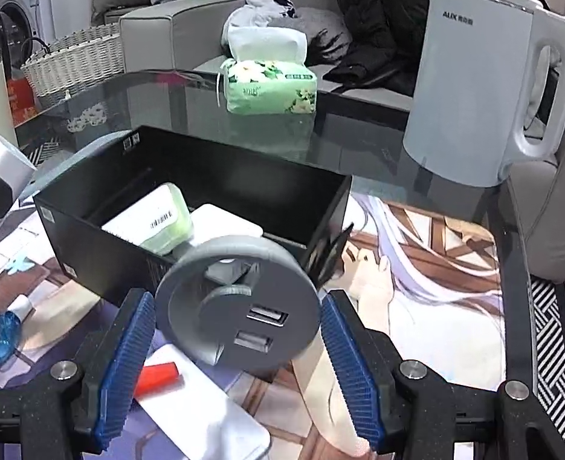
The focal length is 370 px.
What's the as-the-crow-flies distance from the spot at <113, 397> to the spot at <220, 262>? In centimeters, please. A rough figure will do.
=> Just about 6 cm.
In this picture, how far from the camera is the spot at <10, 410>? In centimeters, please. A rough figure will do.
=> Roughly 6 cm.
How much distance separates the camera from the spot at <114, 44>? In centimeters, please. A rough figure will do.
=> 102 cm from the camera.
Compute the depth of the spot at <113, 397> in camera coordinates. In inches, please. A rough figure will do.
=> 3 in.
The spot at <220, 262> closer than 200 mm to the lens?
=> Yes.
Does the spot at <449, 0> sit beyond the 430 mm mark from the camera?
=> No.
